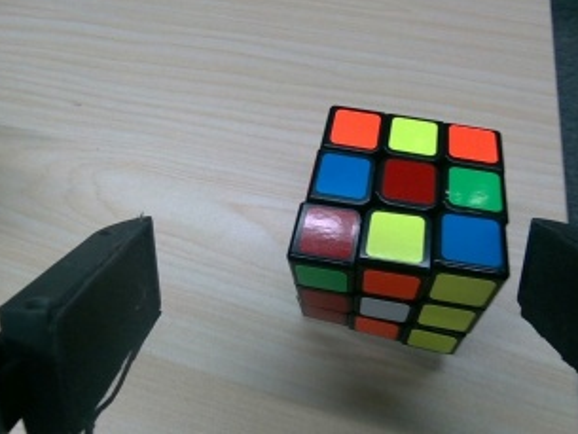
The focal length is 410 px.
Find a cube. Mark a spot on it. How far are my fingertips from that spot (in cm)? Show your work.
Where the fingertips would meet: pixel (333, 230), depth ≈ 11.2 cm
Cube: pixel (400, 230), depth ≈ 11.0 cm
Forward = object depth − fingertip depth = 11.0 − 11.2 = -0.2 cm
Right of the fingertips ≈ 1.8 cm
Down from the fingertips ≈ 0.0 cm
Distance = √(forward² + right² + down²) = √((-0.2)² + 1.8² + 0.0²) = 1.8 cm
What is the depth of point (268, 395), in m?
0.144
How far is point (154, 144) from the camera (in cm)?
20.8
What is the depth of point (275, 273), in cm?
16.8
